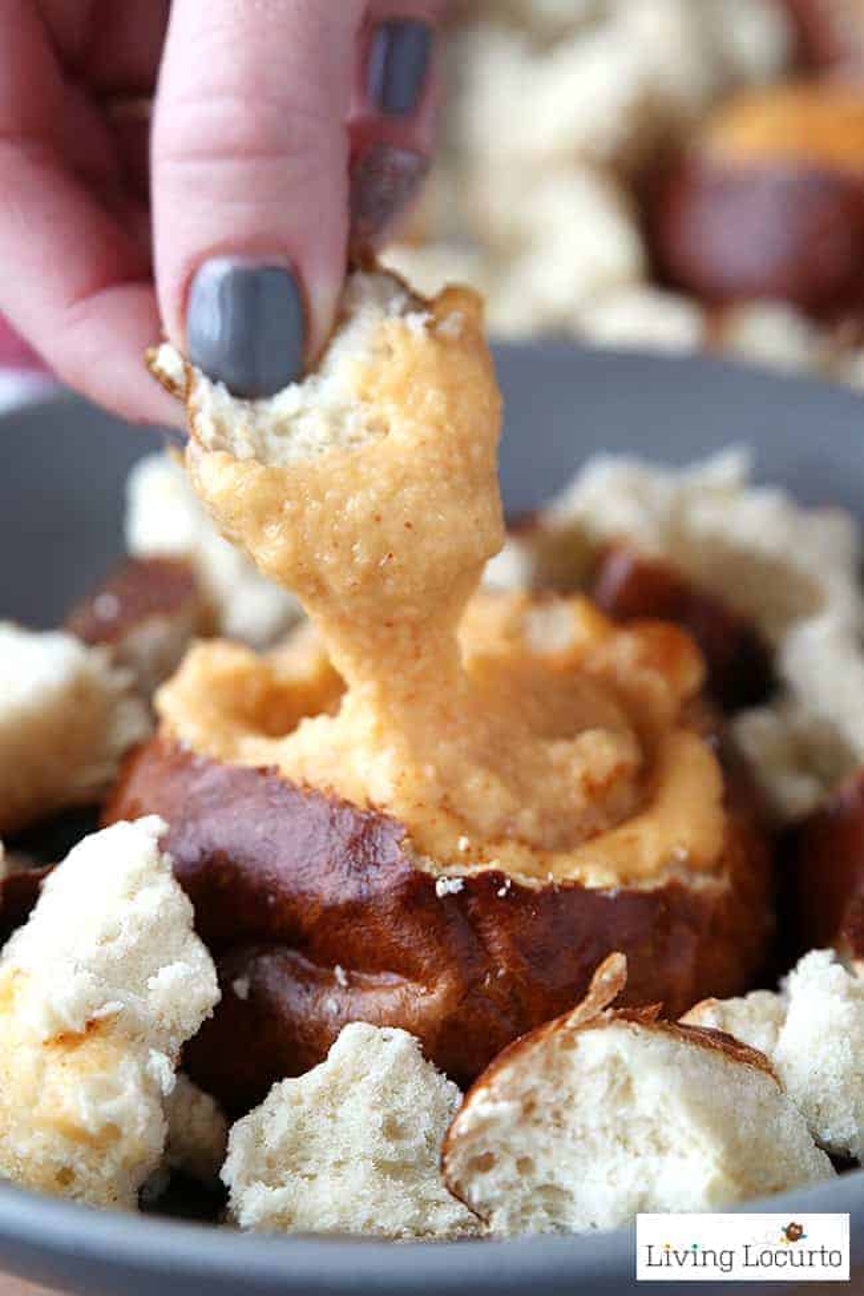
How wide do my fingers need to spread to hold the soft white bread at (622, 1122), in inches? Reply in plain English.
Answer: Side to side, the width of the soft white bread at (622, 1122) is about 1.5 in.
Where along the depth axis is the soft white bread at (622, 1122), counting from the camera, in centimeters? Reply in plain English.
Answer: The distance from the camera to the soft white bread at (622, 1122) is 27.9 cm.
